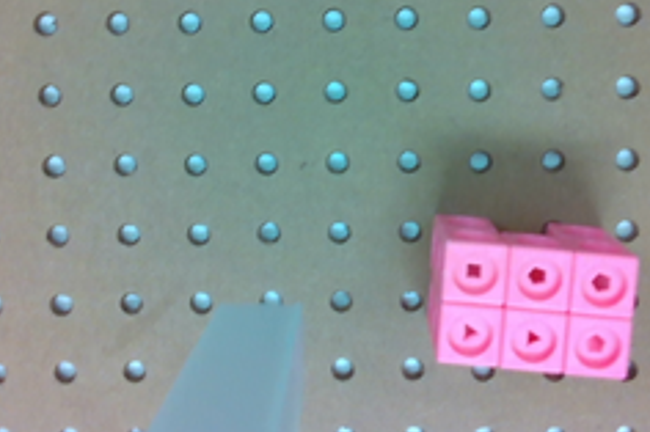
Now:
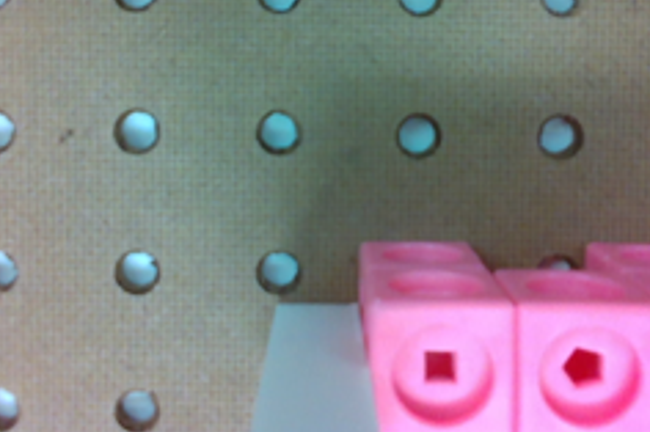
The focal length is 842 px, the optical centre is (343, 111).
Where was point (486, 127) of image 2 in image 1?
[514, 157]
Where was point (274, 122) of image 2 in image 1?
[406, 155]
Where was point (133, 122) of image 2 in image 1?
[334, 157]
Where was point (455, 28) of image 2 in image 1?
[498, 107]
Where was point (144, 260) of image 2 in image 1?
[342, 226]
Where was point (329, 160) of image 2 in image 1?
[434, 175]
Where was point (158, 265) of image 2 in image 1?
[349, 229]
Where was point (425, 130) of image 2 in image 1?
[483, 158]
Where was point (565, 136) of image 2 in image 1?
[556, 160]
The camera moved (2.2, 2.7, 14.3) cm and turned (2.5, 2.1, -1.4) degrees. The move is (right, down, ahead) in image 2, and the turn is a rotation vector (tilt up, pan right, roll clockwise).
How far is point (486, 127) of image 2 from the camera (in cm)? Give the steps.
In image 1: (514, 157)
Lens distortion: small
Corrected for the turn = (514, 157) rotated by (-2.5, -2.1, 1.4) degrees = (481, 197)
Parallax in y = 197 - 127 = 70 px
Pixels from centre = 197 - 111 = 86 px
Depth = (focal length · move down - pixels from centre · move ahead) / parallax = (842 · 2.7 - 86 · 14.3) / 70 = (2273.4 - 1229.8) / 70 = 1043.6 / 70 = 14.9 cm
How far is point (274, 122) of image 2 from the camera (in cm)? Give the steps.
In image 1: (406, 155)
Lens distortion: small
Corrected for the turn = (406, 155) rotated by (-2.5, -2.1, 1.4) degrees = (374, 193)
Parallax in x = 374 - 274 = 100 px
Pixels from centre = 374 - 343 = 31 px
Depth = (focal length · move right - pixels from centre · move ahead) / parallax = (842 · 2.2 - 31 · 14.3) / 100 = (1852.4 - 443.3) / 100 = 1409.1 / 100 = 14.1 cm
